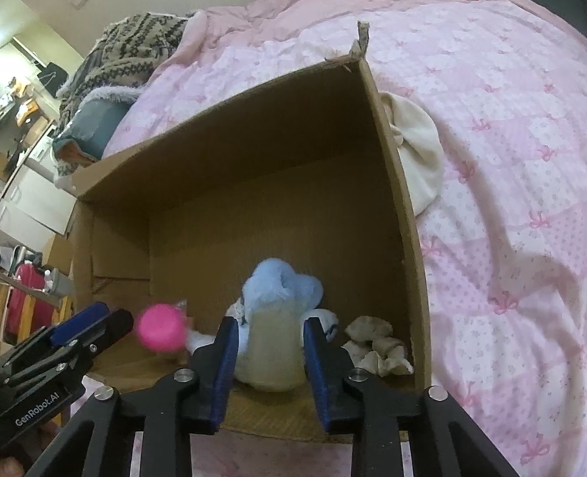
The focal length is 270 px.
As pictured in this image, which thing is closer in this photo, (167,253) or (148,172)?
(148,172)

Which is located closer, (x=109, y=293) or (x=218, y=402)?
(x=218, y=402)

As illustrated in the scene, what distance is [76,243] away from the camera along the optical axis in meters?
0.201

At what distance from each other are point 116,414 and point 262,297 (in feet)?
0.352

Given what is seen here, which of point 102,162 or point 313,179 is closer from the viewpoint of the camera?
point 313,179

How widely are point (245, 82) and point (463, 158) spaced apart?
18.26 inches

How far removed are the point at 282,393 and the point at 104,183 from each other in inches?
9.06

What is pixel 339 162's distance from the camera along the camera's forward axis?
0.217m

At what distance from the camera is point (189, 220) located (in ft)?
0.894

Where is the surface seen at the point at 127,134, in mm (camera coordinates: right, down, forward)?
(-348, -231, 460)

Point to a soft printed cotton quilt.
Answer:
(513, 152)

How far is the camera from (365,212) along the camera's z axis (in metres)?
0.203

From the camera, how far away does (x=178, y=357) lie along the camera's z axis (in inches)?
9.33

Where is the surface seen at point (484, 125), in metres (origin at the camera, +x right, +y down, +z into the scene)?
(0.219, -0.131, 0.226)

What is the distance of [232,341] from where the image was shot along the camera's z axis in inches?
4.02

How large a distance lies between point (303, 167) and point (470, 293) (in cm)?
17.9

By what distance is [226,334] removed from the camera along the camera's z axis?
0.104m

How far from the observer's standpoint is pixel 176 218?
0.923 ft
